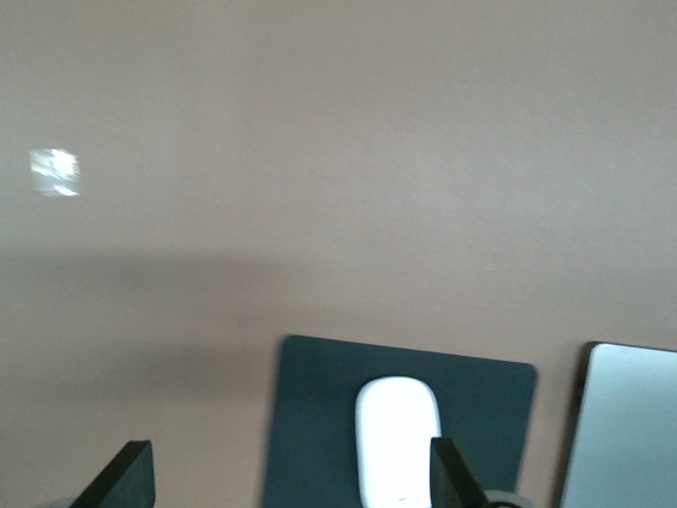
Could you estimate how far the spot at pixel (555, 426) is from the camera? 381mm
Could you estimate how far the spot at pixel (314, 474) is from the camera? 369mm
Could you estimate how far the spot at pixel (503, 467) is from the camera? 380mm
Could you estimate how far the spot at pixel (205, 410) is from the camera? 359mm
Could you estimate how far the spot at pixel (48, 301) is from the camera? 344mm
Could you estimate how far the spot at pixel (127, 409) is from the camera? 354mm
